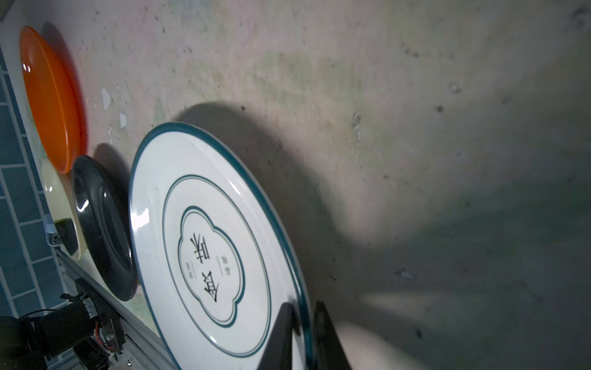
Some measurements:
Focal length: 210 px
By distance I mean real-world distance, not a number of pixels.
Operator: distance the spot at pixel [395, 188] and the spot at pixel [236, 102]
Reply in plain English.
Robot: Around 3.5 inches, point to point.
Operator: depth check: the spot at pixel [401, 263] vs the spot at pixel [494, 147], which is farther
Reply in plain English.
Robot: The spot at pixel [401, 263] is further away.
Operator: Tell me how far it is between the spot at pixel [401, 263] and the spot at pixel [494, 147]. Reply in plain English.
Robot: It comes to 1.8 inches.
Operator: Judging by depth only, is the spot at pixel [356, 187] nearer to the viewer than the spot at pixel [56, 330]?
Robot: Yes
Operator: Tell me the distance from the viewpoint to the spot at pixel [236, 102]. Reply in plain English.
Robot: 4.3 inches from the camera.
